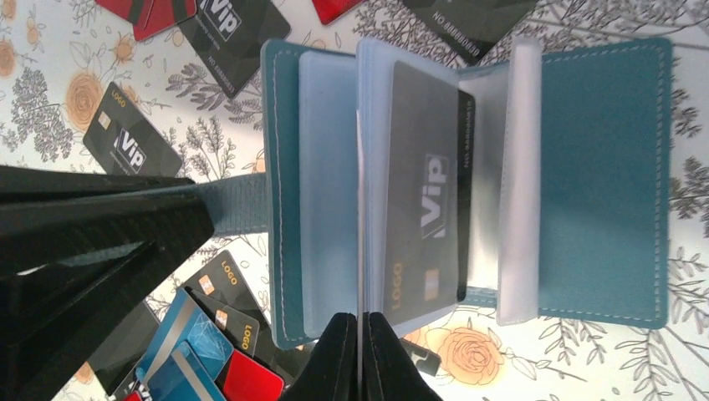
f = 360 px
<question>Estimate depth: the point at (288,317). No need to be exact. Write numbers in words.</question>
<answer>twelve centimetres</answer>
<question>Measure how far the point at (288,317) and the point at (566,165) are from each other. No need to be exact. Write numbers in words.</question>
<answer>twelve centimetres</answer>
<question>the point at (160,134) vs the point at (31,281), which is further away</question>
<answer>the point at (160,134)</answer>
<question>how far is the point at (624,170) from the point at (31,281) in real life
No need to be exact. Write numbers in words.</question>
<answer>twenty centimetres</answer>
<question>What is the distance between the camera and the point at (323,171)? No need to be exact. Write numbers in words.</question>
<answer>twelve centimetres</answer>
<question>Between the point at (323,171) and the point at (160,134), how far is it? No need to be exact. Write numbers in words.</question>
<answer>sixteen centimetres</answer>
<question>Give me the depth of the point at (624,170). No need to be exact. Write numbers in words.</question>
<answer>fourteen centimetres</answer>
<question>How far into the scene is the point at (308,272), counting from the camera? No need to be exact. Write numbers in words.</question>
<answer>twelve centimetres</answer>
